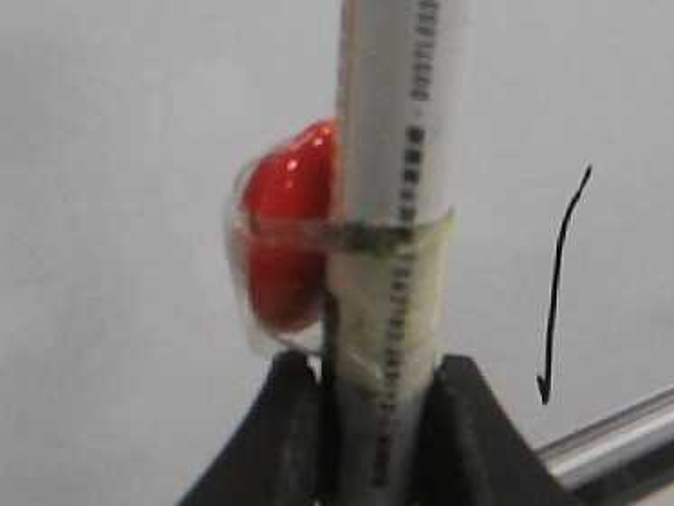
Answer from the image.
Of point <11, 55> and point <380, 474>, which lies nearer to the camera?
Point <380, 474>
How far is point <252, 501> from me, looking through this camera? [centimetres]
8.1 cm
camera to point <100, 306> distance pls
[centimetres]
19.3 cm
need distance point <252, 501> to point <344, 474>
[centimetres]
3.4 cm
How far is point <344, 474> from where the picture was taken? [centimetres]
11.3 cm
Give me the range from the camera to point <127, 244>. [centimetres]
19.1 cm
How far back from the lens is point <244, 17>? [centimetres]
18.6 cm
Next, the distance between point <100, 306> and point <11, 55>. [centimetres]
5.6 cm
